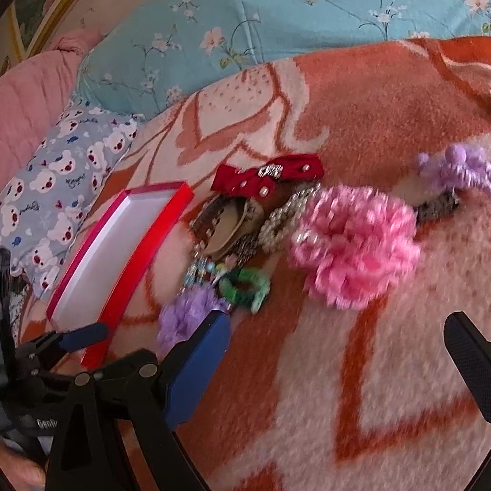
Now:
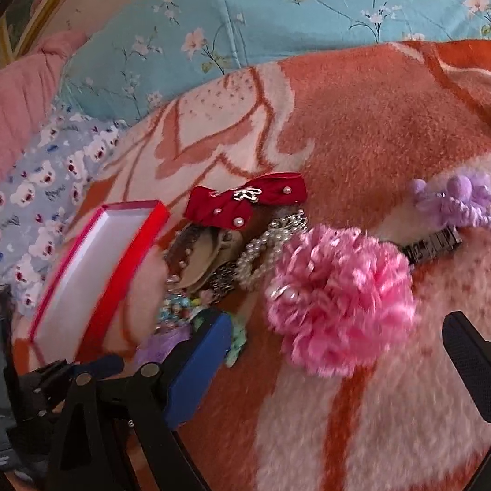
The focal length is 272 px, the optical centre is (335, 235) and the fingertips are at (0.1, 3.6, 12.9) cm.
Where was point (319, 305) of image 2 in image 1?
[339, 244]
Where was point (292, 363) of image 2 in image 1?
[315, 293]
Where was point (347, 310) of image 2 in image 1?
[362, 243]
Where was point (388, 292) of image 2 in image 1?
[397, 231]
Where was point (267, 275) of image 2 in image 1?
[289, 235]
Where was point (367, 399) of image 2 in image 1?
[380, 328]
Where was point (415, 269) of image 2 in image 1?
[420, 227]
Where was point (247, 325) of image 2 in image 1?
[271, 277]
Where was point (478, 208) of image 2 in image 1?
[473, 173]
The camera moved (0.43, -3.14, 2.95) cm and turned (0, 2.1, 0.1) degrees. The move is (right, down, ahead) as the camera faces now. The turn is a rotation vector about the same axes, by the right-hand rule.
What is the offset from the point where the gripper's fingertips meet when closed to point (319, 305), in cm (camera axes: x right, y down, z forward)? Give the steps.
Same point in image 1: (339, 244)
Lens distortion: small
Without the rotation = (339, 244) rotated by (0, -2.1, -0.1) degrees = (329, 244)
Disparity in y = 244 - 305 = -61 px
Pixels from centre = 244 - 235 = 9 px
Depth = (focal length × move down - pixels from centre × move ahead) / disparity = (272 × (-3.14) - 9 × 2.95) / (-61) = (-854.08 - 26.55) / (-61) = -880.63 / (-61) = 14.4 cm
Right of the camera = (x - centre x) × depth / focal length = (319 - 335) × 14.4 / 272 = -0.8 cm
Down from the camera = (y - centre y) × depth / focal length = (305 - 235) × 14.4 / 272 = 3.7 cm
From the fingertips = (right, down, depth) - fingertips = (-0.8, 3.7, 14.4) - (0.1, 3.6, 12.9) = (-0.9, 0.1, 1.5) cm
Between the fingers? maybe
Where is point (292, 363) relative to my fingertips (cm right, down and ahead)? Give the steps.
Same point in image 1: (315, 293)
Lens distortion: too large to triangulate
Depth by eye ≈ 15.5 cm
Right of the camera ≈ -2.6 cm
Down from the camera ≈ 7.9 cm
From the fingertips = (right, down, depth) - fingertips = (-2.6, 7.9, 15.5) - (0.1, 3.6, 12.9) = (-2.7, 4.3, 2.6) cm
Between the fingers? no
